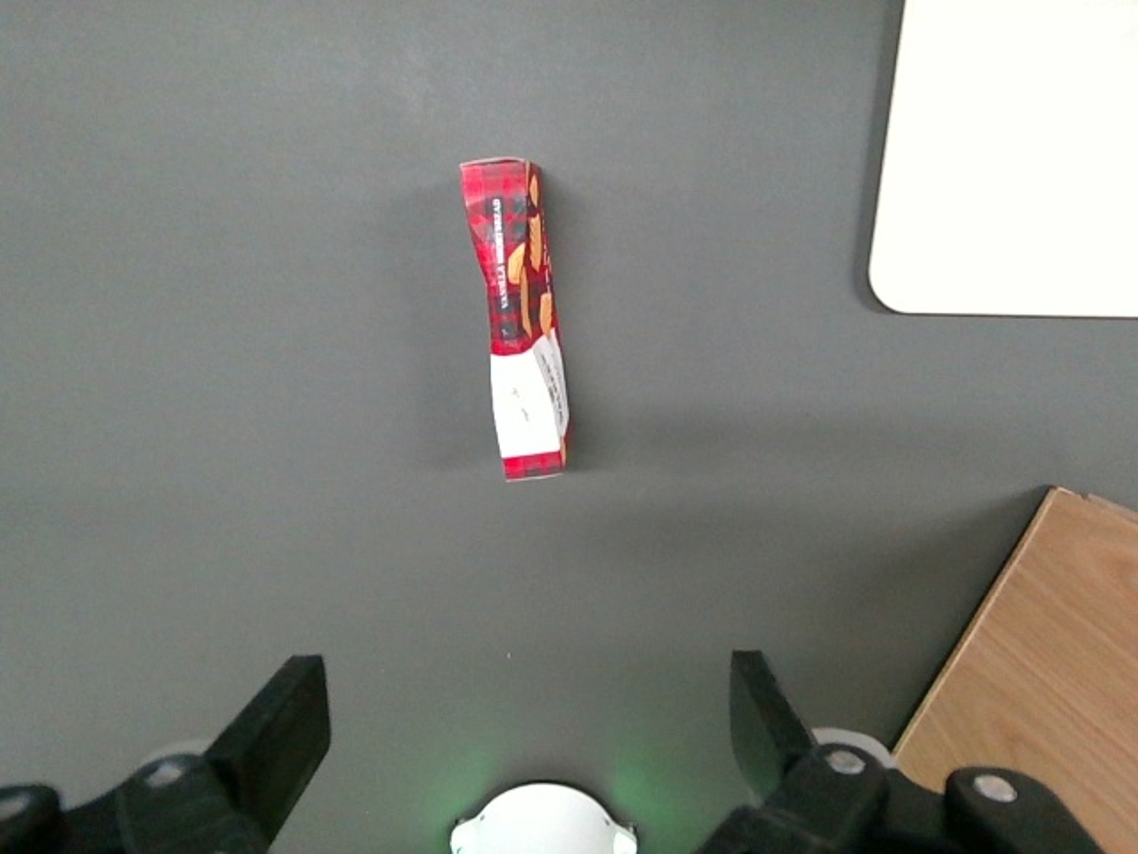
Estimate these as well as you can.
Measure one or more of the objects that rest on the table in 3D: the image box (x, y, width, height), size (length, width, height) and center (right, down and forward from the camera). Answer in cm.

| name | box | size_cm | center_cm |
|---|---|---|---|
| red snack packet | [461, 158, 108, 322] | [21.0, 5.0, 10.6] | [-3.2, -7.8, 50.1] |

